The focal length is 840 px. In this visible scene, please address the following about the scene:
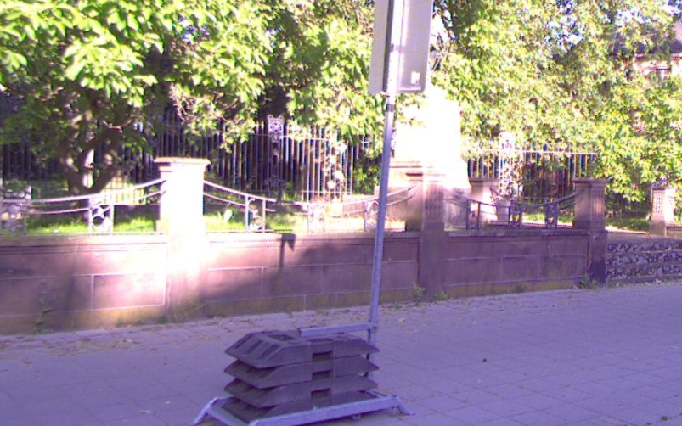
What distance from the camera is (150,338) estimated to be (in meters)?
7.27

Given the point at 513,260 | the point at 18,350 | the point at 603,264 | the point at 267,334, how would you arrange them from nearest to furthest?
the point at 18,350
the point at 267,334
the point at 513,260
the point at 603,264

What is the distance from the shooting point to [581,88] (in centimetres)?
3599

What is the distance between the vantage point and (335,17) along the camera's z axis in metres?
8.13

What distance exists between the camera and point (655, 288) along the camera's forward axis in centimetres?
1101

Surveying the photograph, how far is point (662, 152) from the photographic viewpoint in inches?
719

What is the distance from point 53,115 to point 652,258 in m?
9.12

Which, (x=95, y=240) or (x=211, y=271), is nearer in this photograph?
(x=95, y=240)

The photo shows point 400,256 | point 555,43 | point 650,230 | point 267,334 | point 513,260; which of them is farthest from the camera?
point 555,43

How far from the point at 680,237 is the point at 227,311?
9.39 meters

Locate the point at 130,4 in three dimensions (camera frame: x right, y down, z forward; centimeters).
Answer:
(-146, -142, 621)

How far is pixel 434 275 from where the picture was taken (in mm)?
9799

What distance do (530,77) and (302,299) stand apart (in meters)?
27.4

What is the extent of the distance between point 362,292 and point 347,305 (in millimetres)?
242

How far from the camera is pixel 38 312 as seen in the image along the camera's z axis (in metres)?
7.54

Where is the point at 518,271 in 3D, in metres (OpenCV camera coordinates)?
(2.28, 0.72, 10.63)

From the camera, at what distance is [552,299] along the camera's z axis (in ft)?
32.1

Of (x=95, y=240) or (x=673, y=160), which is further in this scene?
(x=673, y=160)

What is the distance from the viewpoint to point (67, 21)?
242 inches

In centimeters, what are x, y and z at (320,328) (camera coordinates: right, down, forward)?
(-17, 102, 779)

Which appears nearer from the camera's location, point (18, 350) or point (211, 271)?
point (18, 350)

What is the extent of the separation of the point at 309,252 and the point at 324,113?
61.3 inches

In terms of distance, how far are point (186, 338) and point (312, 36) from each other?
302cm
